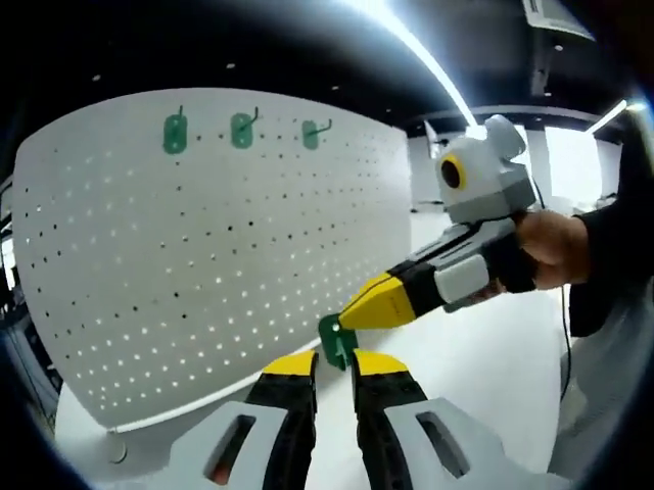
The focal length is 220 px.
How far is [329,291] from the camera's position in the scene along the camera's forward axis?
0.337 m

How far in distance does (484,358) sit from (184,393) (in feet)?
1.312

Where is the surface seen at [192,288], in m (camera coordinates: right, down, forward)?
(-0.145, 0.040, 0.192)

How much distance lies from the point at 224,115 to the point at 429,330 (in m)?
0.421

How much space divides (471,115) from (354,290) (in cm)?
487.6

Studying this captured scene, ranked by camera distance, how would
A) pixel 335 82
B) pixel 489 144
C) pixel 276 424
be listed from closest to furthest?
pixel 276 424
pixel 489 144
pixel 335 82

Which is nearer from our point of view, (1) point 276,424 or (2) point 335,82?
(1) point 276,424

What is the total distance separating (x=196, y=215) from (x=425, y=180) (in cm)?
522.8

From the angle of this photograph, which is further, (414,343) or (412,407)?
(414,343)

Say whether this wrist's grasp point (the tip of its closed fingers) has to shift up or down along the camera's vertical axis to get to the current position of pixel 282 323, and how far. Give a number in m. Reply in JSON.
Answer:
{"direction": "down", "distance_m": 0.049}

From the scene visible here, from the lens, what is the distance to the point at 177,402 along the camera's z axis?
0.550 feet

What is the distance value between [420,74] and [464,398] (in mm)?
3698

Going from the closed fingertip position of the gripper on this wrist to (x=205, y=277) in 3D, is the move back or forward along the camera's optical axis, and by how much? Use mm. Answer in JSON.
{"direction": "forward", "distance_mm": 77}

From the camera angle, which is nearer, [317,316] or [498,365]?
[498,365]

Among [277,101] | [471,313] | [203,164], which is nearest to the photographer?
[203,164]

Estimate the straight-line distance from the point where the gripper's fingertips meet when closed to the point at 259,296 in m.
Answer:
0.153

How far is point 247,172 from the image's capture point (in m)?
0.221

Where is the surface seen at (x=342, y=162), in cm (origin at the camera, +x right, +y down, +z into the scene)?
(1.8, -13.8, 32.4)

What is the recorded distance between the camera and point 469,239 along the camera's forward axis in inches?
4.91

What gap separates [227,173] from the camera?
0.670 feet

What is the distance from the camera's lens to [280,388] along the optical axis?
0.229 ft

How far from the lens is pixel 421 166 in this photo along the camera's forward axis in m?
4.597

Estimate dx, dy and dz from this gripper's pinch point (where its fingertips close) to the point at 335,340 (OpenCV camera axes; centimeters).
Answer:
(0.5, 1.0, 1.1)

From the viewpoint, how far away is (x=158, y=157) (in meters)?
0.147

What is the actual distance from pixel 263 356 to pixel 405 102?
427.0cm

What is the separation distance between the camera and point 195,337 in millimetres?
194

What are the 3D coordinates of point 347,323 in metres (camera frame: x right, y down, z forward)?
(0.011, 0.047, 0.133)
